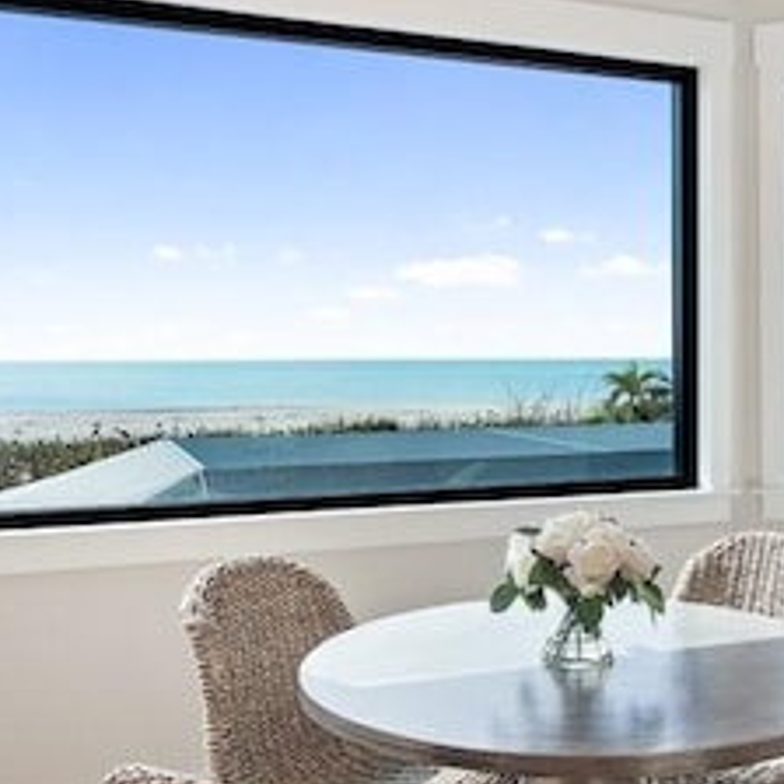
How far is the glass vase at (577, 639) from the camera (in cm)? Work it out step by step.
Endpoints: (551, 632), (610, 664)
Real size ≈ 12.4 cm
Apparent size = sqrt((610 - 551)^2 + (664 - 632)^2) = 67 px
Focal length ≈ 1230 px
Depth = focal length * real size / apparent size = 1230 * 12.4 / 67 = 227.6 cm
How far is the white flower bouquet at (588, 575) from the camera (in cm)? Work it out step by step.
Endpoints: (488, 600), (667, 600)
Real size ≈ 31.9 cm
Apparent size = 667 - 488 = 179 px
Depth = focal length * real size / apparent size = 1230 * 31.9 / 179 = 219.2 cm
